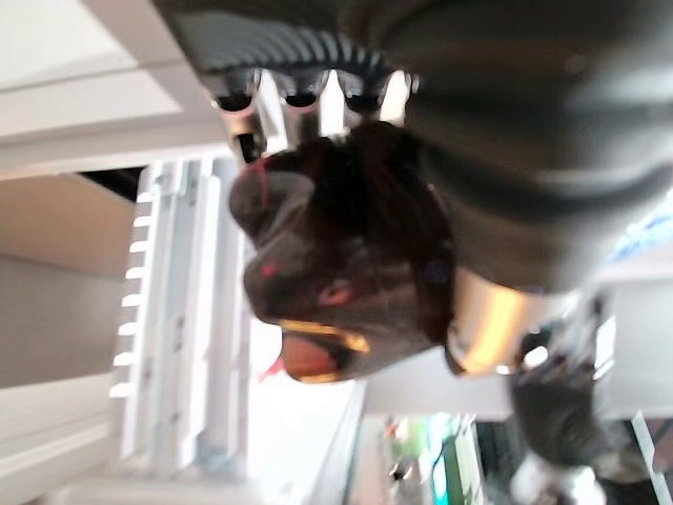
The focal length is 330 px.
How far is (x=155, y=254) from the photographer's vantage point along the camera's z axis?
33.7 centimetres

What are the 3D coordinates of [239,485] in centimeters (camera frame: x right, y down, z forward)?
(-8.0, 16.8, 25.8)

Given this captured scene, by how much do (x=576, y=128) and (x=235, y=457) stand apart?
0.305 metres

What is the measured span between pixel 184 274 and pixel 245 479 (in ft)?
0.618

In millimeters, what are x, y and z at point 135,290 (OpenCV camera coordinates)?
(-202, 20, 324)

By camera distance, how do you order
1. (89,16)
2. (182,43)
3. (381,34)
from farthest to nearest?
(89,16) → (182,43) → (381,34)

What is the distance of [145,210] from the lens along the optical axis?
36.1 centimetres

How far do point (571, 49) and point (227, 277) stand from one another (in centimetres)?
31.0

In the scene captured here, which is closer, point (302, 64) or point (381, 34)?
point (381, 34)

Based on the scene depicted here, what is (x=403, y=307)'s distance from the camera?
9.4cm

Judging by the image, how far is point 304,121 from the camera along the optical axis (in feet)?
0.449

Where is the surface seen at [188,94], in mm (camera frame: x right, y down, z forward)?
(-104, -120, 227)

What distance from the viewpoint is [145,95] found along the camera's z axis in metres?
0.224

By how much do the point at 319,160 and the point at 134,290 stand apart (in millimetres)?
301

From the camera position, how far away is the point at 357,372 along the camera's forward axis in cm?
10.4

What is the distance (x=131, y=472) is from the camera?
0.889 ft

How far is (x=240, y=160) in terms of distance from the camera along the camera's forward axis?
0.459 ft

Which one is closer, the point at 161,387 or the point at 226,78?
the point at 226,78

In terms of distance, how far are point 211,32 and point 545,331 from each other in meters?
0.113

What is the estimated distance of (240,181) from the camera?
4.29 inches

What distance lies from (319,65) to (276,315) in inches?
2.62

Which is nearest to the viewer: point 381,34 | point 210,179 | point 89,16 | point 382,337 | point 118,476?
point 381,34

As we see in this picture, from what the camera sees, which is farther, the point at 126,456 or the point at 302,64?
the point at 126,456
